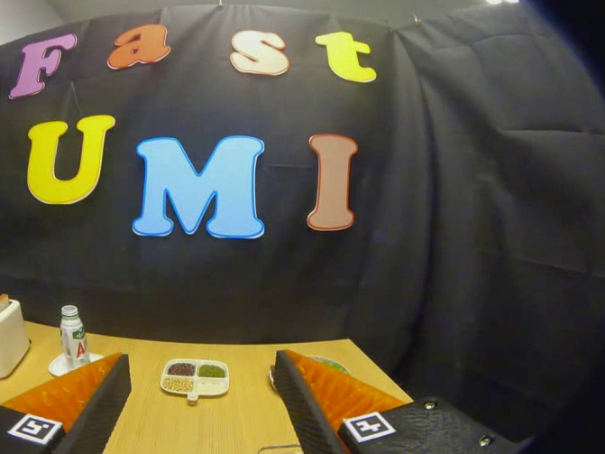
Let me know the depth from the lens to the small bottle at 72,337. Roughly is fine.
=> 45 cm
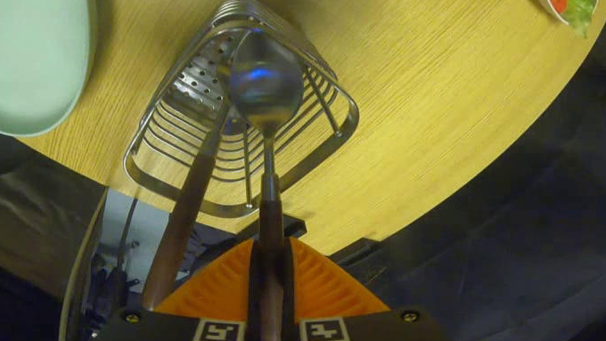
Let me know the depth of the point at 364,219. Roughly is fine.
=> 40 cm
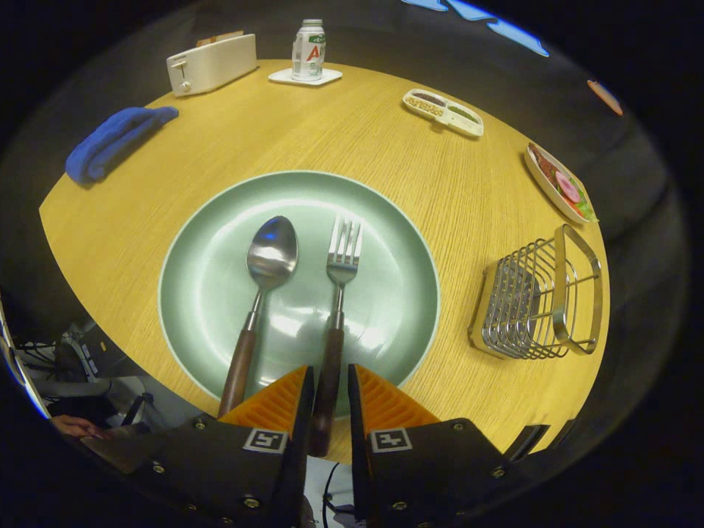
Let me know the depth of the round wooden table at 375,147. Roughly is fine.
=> 26 cm
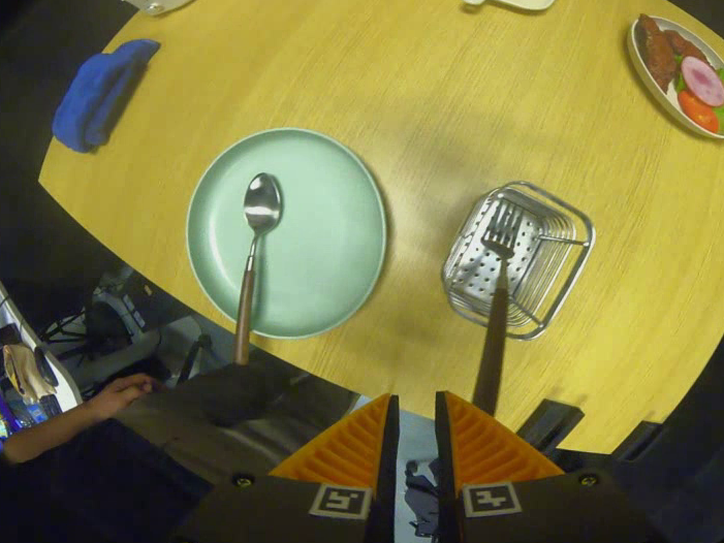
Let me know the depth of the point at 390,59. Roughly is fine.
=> 28 cm
